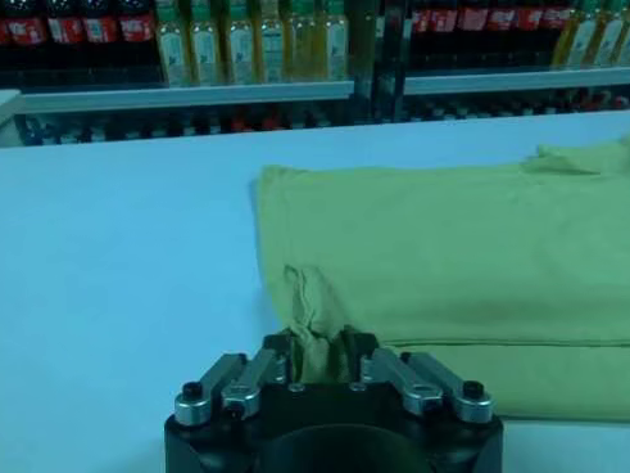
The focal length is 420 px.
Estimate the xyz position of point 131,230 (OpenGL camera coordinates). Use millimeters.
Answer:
(-132, 4, -297)

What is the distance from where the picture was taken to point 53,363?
20.3cm

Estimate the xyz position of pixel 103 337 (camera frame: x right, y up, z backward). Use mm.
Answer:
(-113, -54, -219)

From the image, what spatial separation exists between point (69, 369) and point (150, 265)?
0.08 metres

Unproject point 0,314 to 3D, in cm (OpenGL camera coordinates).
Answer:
(-17.7, -4.4, -22.7)

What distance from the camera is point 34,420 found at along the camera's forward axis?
0.18 meters

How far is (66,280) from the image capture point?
0.25 m

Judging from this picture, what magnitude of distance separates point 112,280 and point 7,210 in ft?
0.44

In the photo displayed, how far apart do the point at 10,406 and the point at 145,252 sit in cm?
11.9

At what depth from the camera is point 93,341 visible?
0.709ft

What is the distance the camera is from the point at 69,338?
21.6 centimetres

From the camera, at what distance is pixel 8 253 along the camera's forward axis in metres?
0.27

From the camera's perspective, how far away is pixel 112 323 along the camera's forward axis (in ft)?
0.74

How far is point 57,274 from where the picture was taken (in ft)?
0.84

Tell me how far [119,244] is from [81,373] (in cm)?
10.5

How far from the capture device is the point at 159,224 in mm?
305
